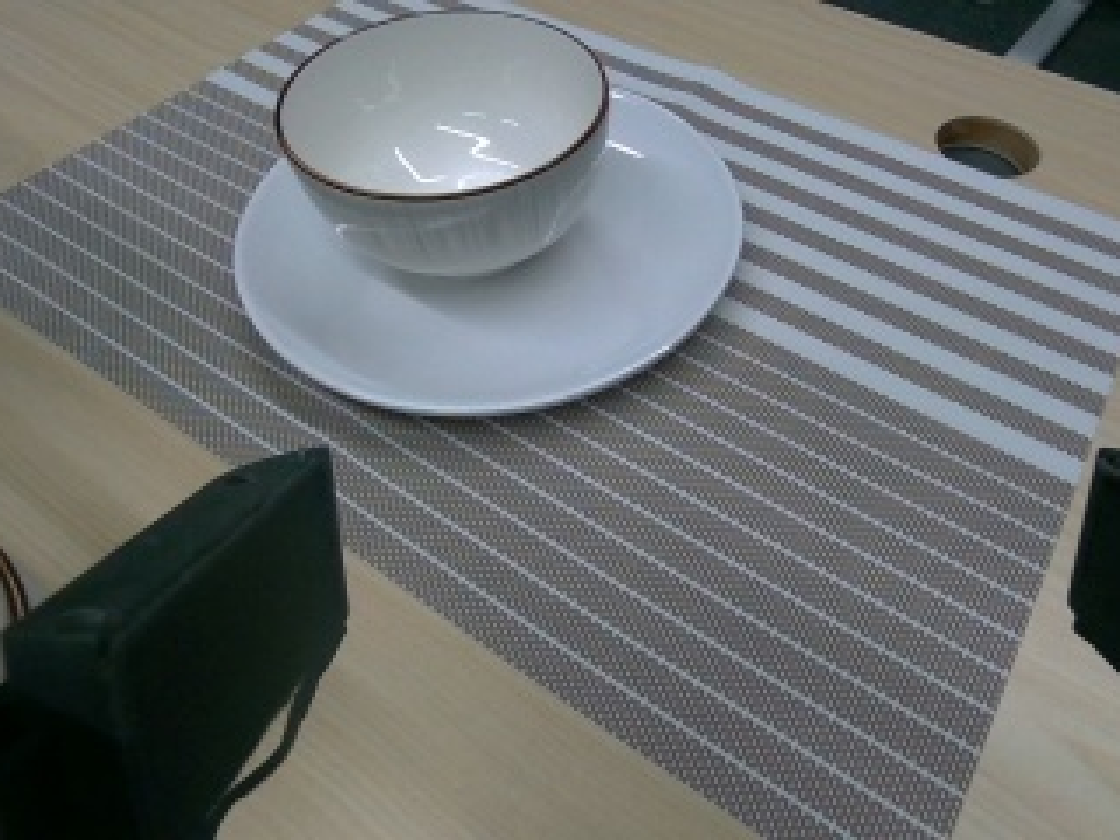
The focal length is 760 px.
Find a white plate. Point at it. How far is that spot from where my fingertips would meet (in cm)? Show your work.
Where the fingertips would meet: at (699, 463), depth ≈ 11.2 cm
White plate: at (509, 341), depth ≈ 28.6 cm
Ahead = object depth - fingertip depth = 28.6 - 11.2 = 17.4 cm
Right of the fingertips ≈ -5.8 cm
Down from the fingertips ≈ -3.6 cm
Distance = sqrt(ahead^2 + right^2 + down^2) = sqrt(17.4^2 + (-5.8)^2 + (-3.6)^2) = 18.7 cm
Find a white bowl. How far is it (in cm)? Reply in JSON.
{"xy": [442, 117], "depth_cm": 30.7}
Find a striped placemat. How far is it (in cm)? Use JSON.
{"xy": [736, 544], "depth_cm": 24.5}
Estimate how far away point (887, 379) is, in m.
0.284
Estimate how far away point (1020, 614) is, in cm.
23.3
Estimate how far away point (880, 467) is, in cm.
26.2
